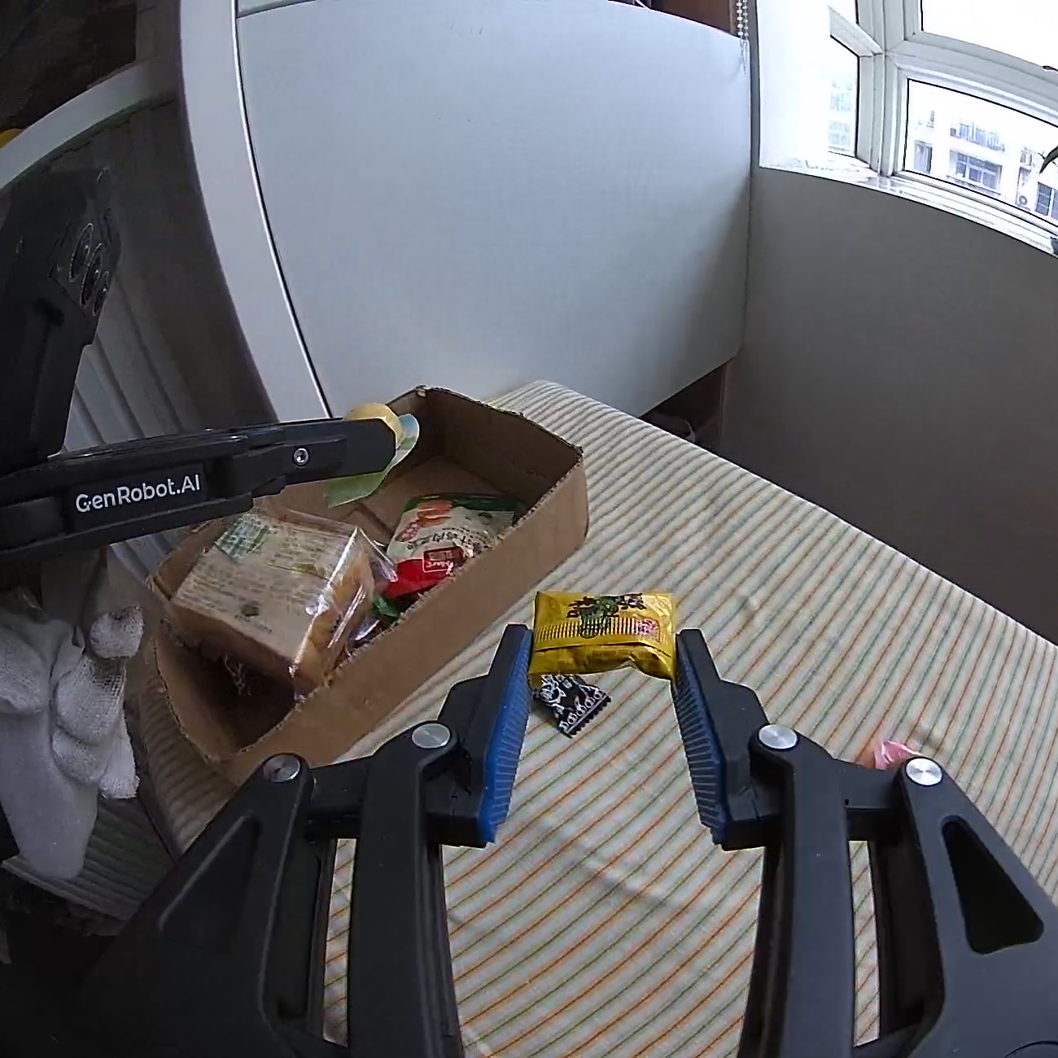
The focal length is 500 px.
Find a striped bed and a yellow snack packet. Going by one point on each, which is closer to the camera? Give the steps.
Striped bed: pixel (879, 652), depth ≈ 23.9 cm
Yellow snack packet: pixel (604, 631), depth ≈ 11.3 cm
Depths: 11.3 < 23.9
Closer: yellow snack packet
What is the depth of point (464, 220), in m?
0.34
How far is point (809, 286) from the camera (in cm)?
61.2
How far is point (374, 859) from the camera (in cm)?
4.8
